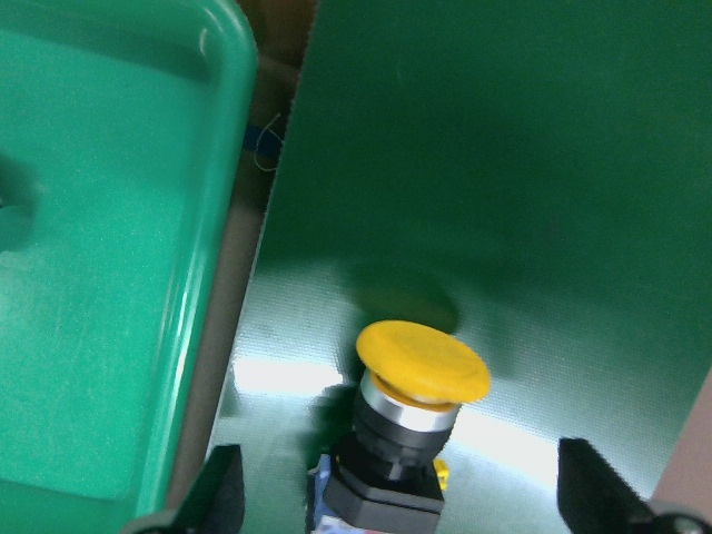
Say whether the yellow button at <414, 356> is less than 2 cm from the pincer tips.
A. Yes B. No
B

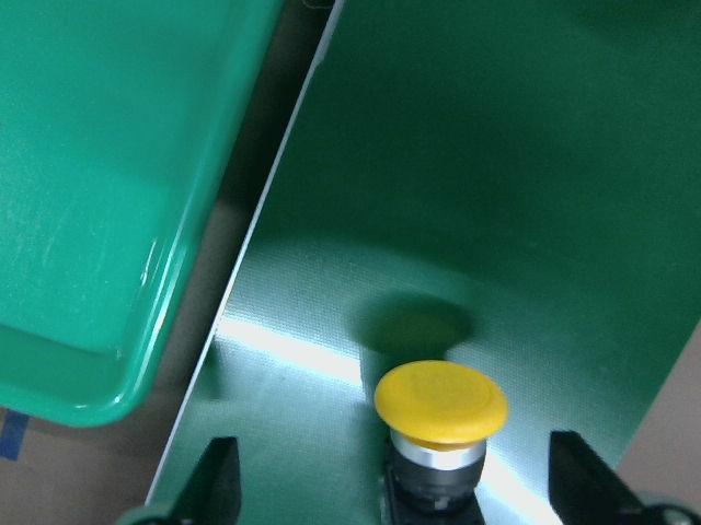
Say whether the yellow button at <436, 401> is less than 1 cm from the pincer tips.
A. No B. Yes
A

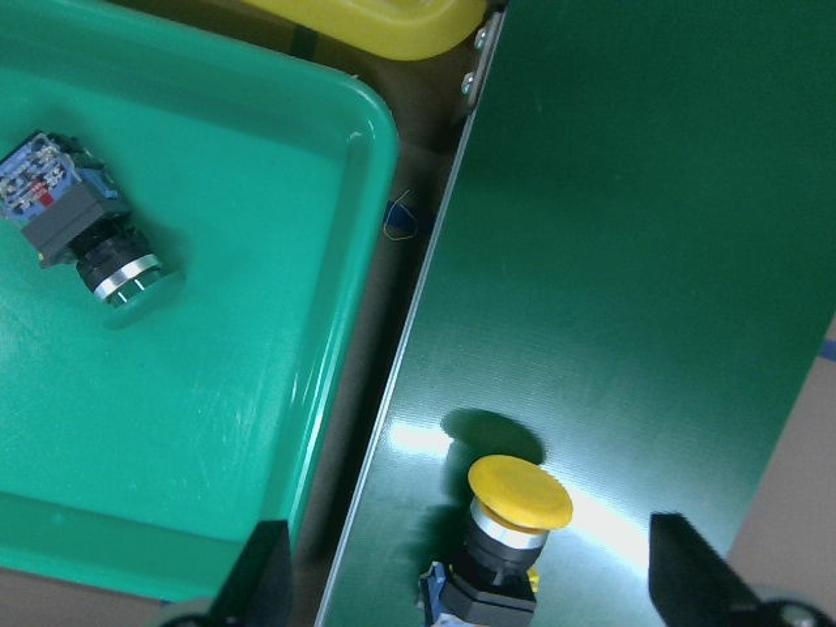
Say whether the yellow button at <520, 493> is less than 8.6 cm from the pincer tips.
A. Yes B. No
A

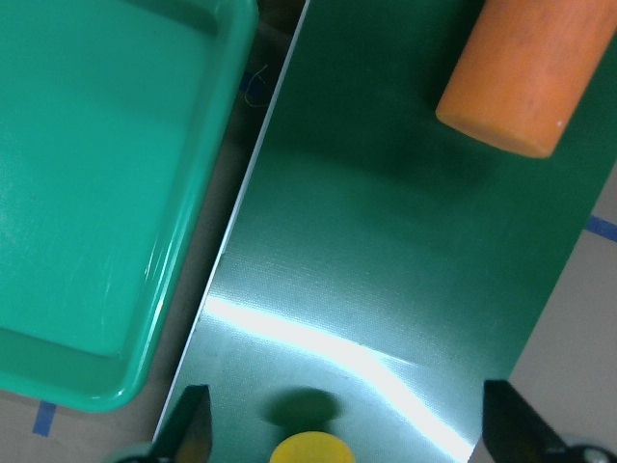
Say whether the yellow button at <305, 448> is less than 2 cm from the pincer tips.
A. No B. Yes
A

